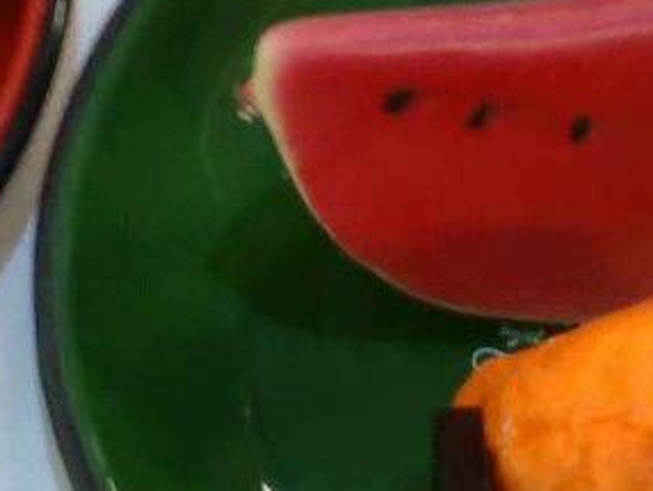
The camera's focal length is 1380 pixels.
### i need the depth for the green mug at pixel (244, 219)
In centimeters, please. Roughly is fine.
No green mug in view, so I can't say.

